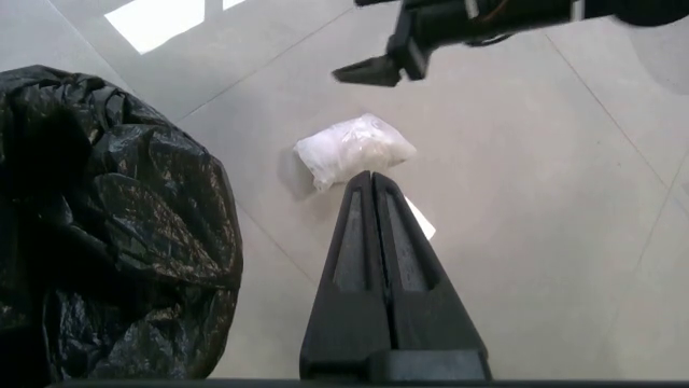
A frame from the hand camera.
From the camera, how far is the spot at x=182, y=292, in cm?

About 24.8 cm.

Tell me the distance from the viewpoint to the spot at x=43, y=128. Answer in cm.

Its depth is about 22.1 cm.

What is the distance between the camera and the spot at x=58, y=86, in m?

Looks like 0.226 m.

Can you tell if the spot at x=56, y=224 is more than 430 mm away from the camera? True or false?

false

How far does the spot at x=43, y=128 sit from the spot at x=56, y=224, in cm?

Best guess: 6.3 cm.

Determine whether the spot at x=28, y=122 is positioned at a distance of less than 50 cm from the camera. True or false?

true

